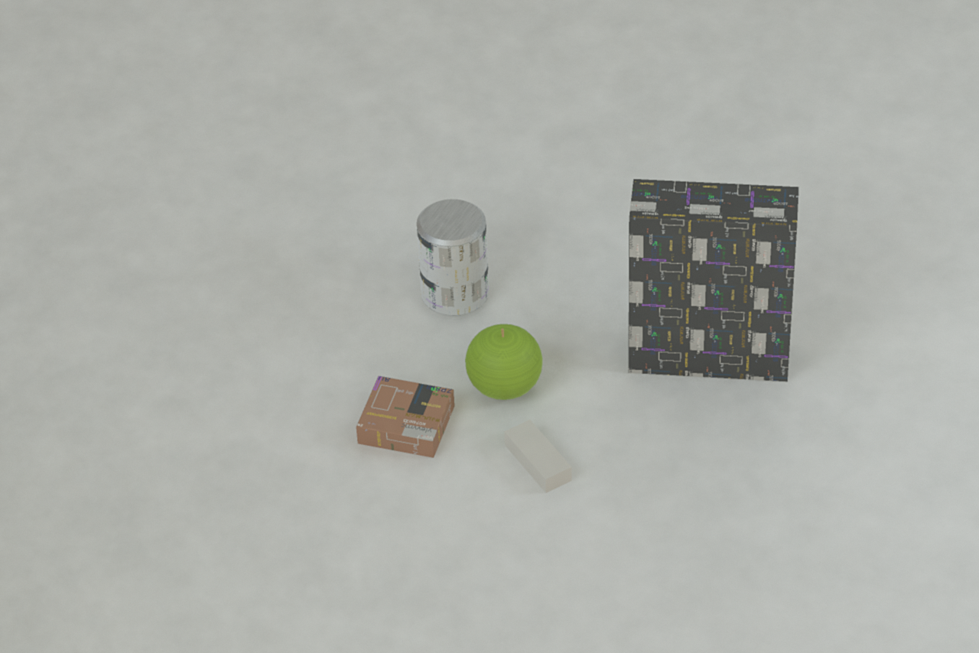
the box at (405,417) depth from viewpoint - 2.83 m
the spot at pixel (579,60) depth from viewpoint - 3.28 m
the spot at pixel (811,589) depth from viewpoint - 2.68 m
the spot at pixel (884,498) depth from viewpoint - 2.76 m
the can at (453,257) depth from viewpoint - 2.91 m
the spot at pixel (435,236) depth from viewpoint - 2.90 m
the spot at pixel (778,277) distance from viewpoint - 2.78 m
